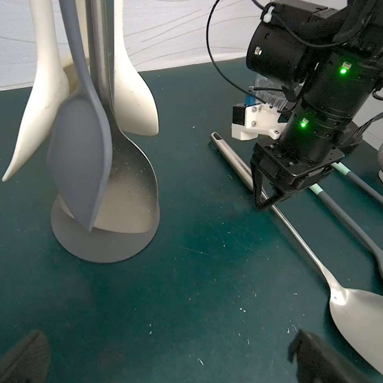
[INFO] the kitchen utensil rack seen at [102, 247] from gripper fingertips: 8.9 inches
